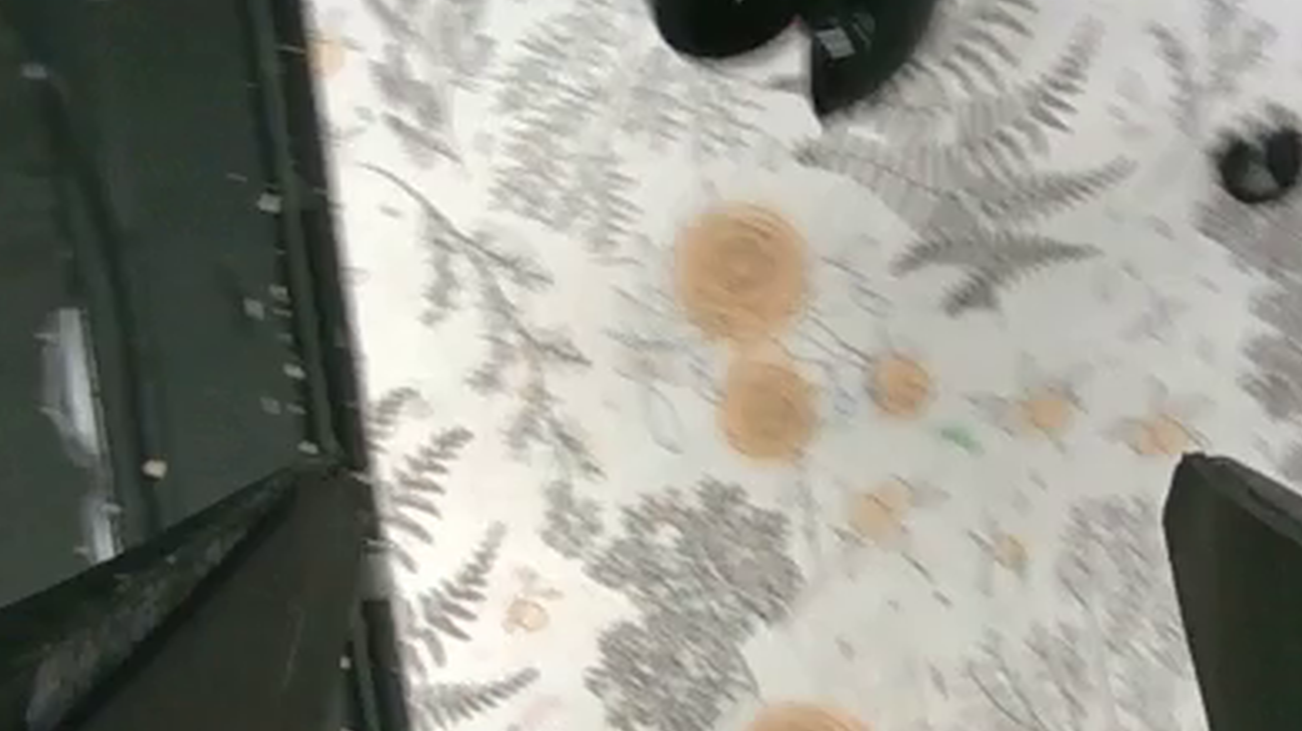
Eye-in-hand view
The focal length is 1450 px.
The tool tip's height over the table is 0.274 metres.
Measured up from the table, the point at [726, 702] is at 0.000 metres.
